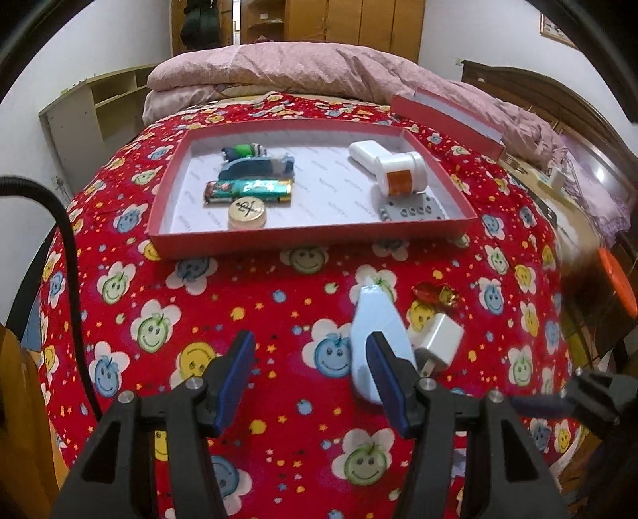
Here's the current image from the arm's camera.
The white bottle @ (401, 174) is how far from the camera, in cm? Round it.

19 centimetres

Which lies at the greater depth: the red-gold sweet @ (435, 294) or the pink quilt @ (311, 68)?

The pink quilt

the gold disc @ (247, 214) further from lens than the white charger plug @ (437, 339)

Yes

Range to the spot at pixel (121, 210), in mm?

197 millimetres

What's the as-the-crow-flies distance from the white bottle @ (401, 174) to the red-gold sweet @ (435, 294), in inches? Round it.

4 inches

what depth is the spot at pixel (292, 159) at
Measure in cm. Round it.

21 centimetres

